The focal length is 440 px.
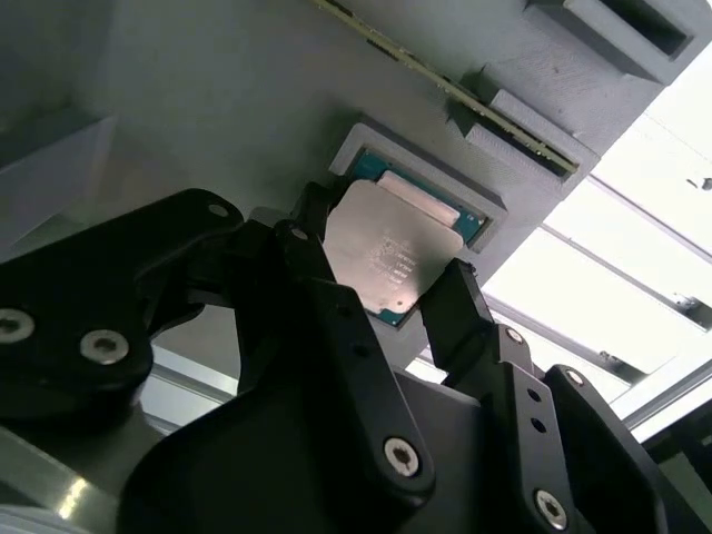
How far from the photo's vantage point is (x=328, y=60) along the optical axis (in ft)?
0.426

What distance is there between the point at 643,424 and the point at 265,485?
0.227 metres

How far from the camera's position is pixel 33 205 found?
0.124m

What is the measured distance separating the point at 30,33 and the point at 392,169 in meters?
0.115

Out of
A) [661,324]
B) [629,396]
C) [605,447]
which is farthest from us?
[629,396]

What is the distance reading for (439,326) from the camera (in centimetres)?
13.8

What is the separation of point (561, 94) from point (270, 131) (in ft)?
0.295

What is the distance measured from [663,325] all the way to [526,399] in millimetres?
136

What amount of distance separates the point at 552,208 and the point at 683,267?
0.222 ft

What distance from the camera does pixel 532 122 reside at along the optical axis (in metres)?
0.115

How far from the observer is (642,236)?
0.539 ft

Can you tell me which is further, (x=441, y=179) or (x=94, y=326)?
(x=441, y=179)

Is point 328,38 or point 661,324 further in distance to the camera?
point 661,324

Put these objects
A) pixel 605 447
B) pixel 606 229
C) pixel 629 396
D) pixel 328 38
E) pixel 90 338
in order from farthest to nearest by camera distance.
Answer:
pixel 629 396 > pixel 606 229 > pixel 328 38 > pixel 605 447 > pixel 90 338

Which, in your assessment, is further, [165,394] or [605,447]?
[165,394]

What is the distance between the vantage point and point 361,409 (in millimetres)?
65

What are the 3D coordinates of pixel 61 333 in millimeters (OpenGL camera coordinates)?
(-40, -9, -59)

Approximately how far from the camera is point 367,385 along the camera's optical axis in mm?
71

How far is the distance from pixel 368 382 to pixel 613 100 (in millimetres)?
117

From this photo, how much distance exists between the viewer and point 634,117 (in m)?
0.133

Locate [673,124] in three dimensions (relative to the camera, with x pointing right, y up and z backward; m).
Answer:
(0.104, 0.046, -0.142)

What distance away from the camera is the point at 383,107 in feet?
0.446

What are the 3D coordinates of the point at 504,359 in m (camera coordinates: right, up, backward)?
(0.036, -0.023, -0.104)
